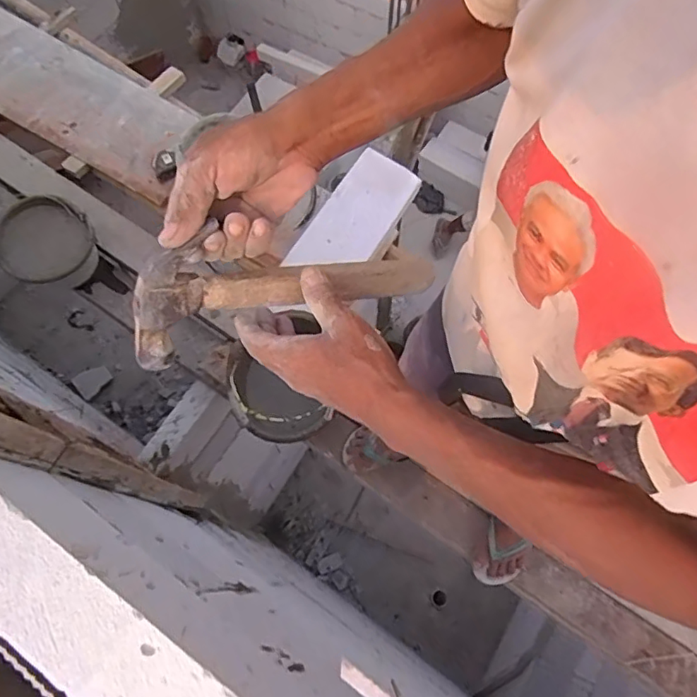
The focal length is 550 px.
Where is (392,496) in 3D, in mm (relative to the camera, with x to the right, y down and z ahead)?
(106, 352, 1345)

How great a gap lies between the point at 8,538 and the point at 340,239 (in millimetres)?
1173

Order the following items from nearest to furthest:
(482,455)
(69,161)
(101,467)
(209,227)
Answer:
(482,455)
(209,227)
(101,467)
(69,161)

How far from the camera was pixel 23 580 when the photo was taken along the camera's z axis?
18.05 inches

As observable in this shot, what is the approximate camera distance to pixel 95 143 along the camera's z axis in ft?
5.495

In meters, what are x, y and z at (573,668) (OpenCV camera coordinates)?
(0.788, 1.111, 1.977)

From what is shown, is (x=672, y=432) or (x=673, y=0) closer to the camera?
(x=673, y=0)

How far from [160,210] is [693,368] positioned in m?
1.602

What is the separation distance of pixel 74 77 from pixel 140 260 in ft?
2.338

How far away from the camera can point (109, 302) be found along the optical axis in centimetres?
154.7

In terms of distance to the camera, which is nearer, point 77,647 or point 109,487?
point 77,647

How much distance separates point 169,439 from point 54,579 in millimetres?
1093

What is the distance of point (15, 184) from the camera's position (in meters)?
1.559

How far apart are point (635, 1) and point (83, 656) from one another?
21.22 inches

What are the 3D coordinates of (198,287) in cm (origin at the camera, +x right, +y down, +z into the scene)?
(-11.9, -4.9, 43.6)

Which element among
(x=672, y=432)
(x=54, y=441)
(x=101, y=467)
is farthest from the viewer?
(x=101, y=467)

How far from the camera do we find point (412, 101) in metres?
0.429

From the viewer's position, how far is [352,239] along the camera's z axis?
153.1 centimetres

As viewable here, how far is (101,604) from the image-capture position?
453 mm

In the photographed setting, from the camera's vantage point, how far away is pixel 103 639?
44.6cm

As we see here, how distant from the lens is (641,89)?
7.64 inches

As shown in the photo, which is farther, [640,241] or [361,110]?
[361,110]

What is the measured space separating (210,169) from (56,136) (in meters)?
1.648
